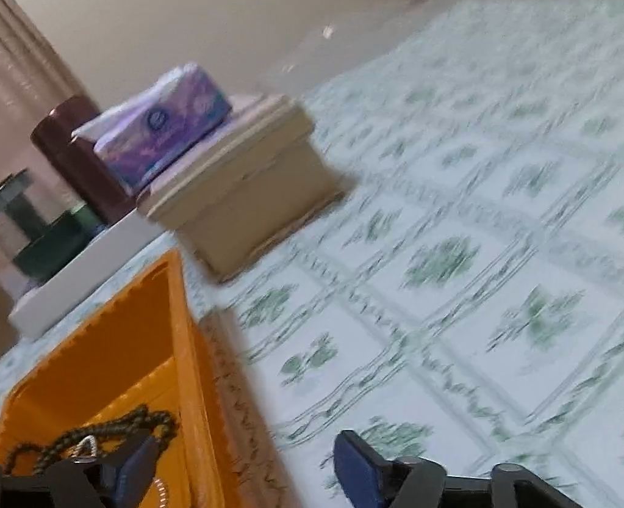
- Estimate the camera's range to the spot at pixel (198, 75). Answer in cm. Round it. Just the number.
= 42
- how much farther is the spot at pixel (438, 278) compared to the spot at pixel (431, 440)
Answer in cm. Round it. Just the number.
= 8
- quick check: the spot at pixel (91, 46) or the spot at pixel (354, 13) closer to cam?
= spot at pixel (91, 46)
